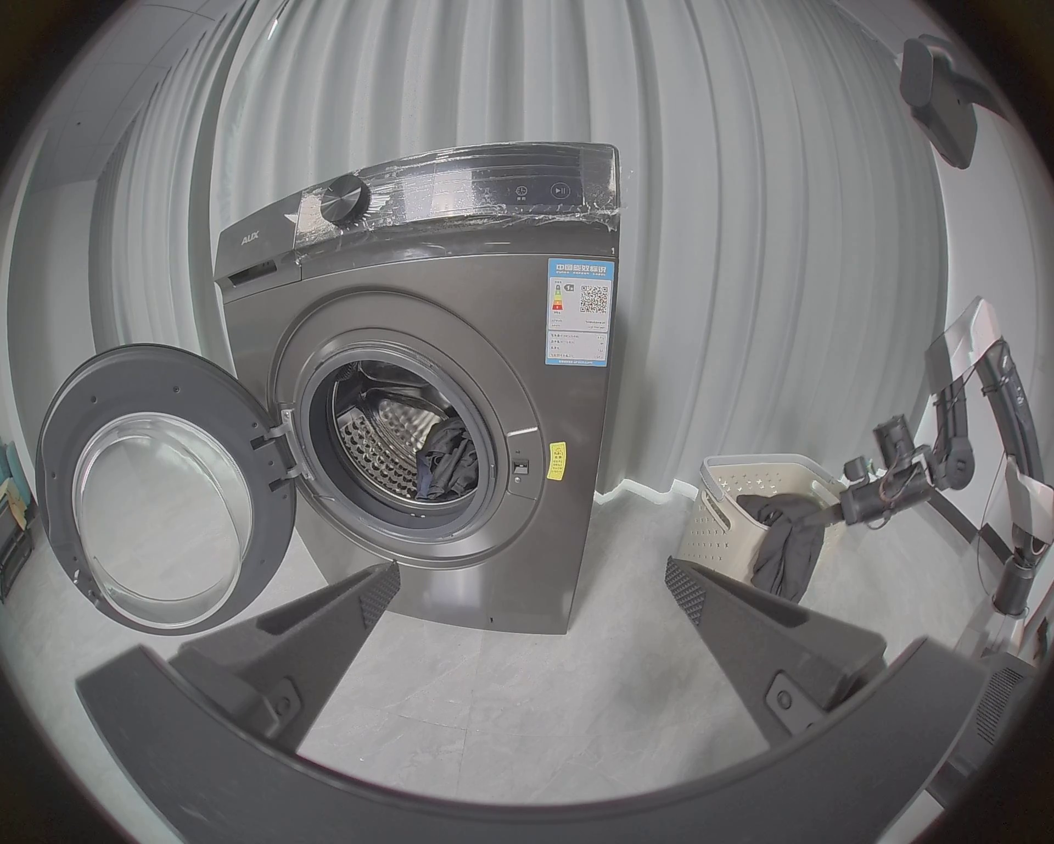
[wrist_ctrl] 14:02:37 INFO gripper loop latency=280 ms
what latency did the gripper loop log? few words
280 ms
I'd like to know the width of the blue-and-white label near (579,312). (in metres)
0.065 metres
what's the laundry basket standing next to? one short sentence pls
The basket is on the floor to the right of the washing machine.
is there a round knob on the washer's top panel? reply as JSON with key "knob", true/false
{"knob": true}
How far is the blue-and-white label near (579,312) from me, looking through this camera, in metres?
0.277 metres
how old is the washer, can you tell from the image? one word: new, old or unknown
Unknown
